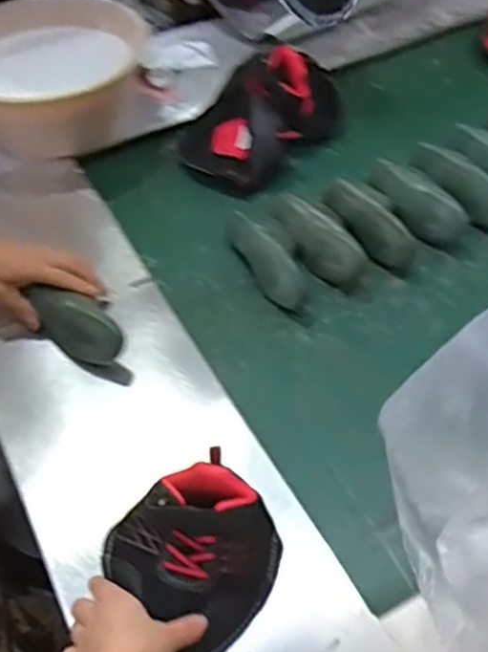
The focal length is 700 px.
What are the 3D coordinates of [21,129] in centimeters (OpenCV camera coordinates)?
(-33.5, -29.5, 104.1)

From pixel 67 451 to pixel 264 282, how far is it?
0.324 m

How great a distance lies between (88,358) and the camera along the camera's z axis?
0.799 meters

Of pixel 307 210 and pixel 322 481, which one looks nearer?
pixel 322 481

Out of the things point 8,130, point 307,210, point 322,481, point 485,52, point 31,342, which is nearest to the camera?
point 322,481

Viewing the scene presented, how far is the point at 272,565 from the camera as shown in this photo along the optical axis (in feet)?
2.158

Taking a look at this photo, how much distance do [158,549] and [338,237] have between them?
46.0cm

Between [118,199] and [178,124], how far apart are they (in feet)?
0.646

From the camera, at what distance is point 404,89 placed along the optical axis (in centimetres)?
120.1

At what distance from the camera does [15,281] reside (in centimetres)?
82.3

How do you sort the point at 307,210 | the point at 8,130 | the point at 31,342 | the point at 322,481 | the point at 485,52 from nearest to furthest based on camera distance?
the point at 322,481 → the point at 31,342 → the point at 307,210 → the point at 8,130 → the point at 485,52

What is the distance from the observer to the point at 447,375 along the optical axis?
1.417ft

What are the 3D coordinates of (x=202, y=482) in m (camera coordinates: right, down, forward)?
(-0.038, 0.144, 0.645)

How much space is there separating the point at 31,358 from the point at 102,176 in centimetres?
35.1

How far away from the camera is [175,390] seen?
815 millimetres

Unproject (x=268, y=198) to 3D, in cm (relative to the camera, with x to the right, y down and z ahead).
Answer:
(3.6, -18.6, 102.7)

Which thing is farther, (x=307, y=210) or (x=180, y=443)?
(x=307, y=210)

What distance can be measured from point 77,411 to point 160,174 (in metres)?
0.426

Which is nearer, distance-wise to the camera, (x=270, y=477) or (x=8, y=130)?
(x=270, y=477)

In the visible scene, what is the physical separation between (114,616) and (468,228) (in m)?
0.674

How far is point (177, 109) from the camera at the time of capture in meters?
1.111

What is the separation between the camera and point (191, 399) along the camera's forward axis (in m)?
0.811

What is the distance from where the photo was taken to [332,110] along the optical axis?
3.652 ft
